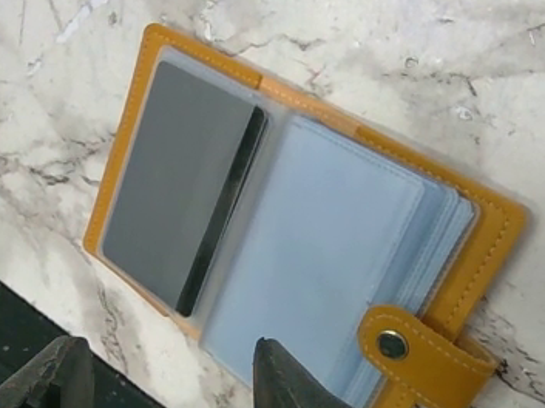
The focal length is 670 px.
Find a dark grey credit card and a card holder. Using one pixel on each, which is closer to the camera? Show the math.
Dark grey credit card: pixel (201, 125), depth: about 24.6 cm
Card holder: pixel (292, 232), depth: about 22.1 cm
Depths: 22.1 < 24.6
Answer: card holder
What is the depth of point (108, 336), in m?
0.308
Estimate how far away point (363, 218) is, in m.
0.204
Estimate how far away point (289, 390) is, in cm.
10.8
